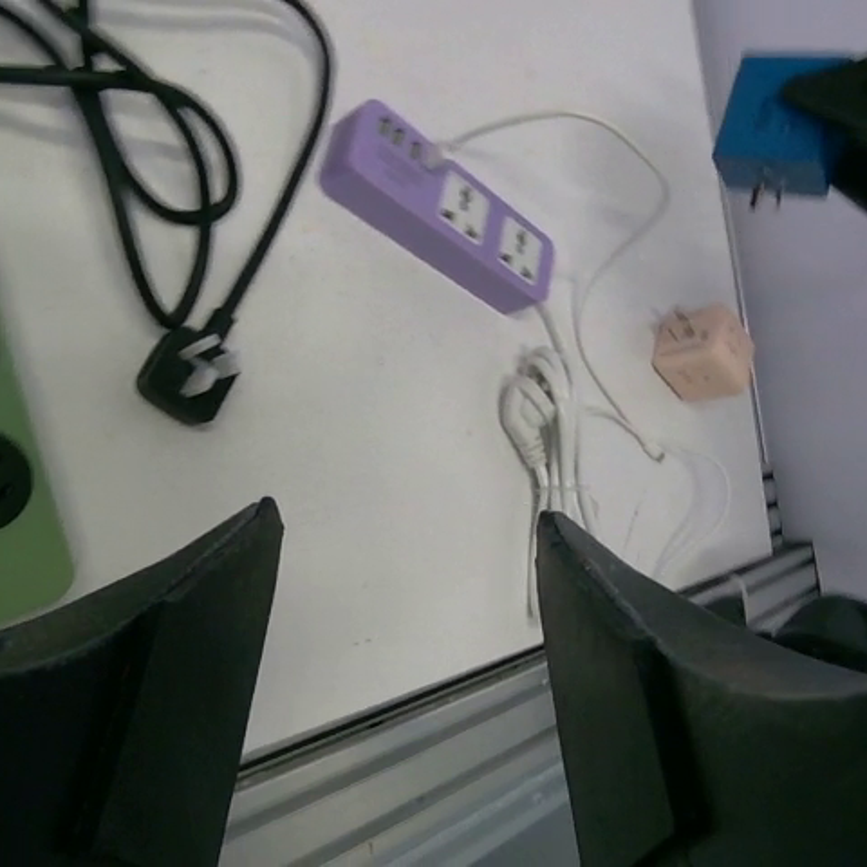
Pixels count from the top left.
If you ran np.fliplr on the photo, which side would the bright blue boxy plug appear on, left or right?
Left.
Would a sideways shift to the camera's right take the gripper toward or away from the bright blue boxy plug?
Toward.
